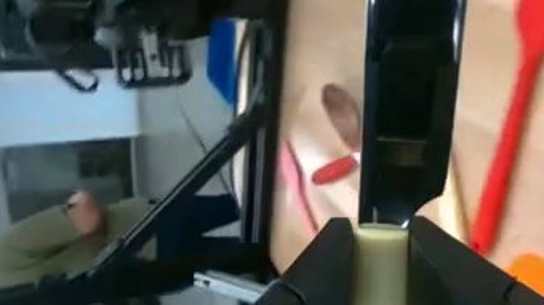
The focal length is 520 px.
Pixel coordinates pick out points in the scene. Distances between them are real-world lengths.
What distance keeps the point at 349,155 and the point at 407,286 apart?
408 millimetres

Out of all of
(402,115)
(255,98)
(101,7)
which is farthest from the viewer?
(255,98)

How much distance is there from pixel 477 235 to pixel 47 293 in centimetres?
52.4

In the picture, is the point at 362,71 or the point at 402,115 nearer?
the point at 402,115

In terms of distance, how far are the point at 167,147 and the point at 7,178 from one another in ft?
4.485

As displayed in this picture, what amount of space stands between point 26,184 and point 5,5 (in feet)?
15.386

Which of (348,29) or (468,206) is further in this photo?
(348,29)

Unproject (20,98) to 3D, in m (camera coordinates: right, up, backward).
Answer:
(-2.057, 0.448, -4.488)

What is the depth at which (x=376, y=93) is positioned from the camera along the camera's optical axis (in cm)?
8.8

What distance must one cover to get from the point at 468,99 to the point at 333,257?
0.936 ft

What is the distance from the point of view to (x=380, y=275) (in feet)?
0.292

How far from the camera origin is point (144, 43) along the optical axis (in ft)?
1.346

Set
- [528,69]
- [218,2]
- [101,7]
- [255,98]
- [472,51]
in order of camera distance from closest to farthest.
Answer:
[528,69], [472,51], [101,7], [218,2], [255,98]

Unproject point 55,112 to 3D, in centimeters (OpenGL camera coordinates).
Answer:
(-182.3, 34.0, -460.7)

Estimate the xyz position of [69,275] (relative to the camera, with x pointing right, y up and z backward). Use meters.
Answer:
(-0.244, -0.150, -0.660)

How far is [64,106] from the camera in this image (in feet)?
15.130

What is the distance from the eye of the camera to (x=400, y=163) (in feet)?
0.294

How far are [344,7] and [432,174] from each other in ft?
1.357

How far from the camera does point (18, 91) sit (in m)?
4.472

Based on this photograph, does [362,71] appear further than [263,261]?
No

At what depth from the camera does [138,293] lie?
0.686 meters

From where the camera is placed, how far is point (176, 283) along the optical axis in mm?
704

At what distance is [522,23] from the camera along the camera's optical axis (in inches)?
11.07
